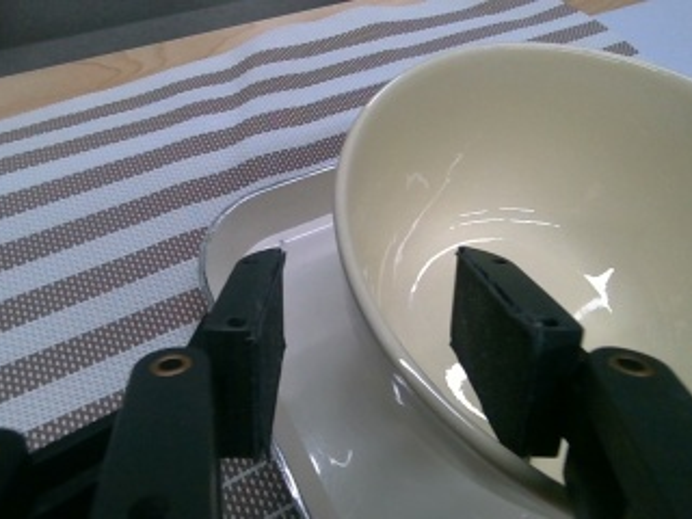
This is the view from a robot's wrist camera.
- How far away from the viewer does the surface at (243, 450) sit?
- Roughly 7.7 cm
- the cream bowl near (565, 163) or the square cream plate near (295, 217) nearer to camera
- The cream bowl
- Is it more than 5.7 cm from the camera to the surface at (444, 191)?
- Yes
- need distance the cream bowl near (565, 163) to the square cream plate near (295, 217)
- Roughly 9.0 cm
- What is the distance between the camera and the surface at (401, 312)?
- Roughly 14.6 cm
